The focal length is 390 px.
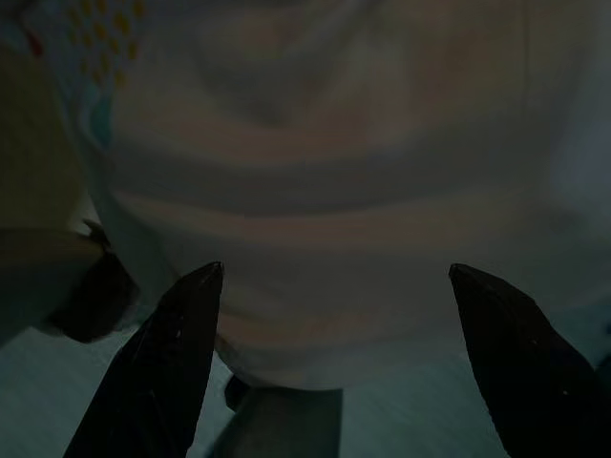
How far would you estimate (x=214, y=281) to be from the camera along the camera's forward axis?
0.104 metres

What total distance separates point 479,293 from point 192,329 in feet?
0.225

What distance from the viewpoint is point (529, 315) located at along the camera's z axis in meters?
0.081

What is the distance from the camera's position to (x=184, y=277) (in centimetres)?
10.3

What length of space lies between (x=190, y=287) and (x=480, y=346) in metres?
0.071

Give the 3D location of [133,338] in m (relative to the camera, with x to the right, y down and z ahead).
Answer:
(-0.036, 0.024, 0.081)

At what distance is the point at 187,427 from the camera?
0.265ft

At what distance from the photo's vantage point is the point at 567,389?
0.222 feet

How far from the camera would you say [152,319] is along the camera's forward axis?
84 millimetres

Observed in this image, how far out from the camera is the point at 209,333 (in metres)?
0.098

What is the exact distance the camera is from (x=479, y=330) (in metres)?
0.094

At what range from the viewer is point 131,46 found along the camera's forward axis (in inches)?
7.20

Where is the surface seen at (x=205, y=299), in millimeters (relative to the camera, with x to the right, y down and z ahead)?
(-25, 19, 96)

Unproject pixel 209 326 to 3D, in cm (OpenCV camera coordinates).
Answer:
(-2.5, 2.6, 9.8)
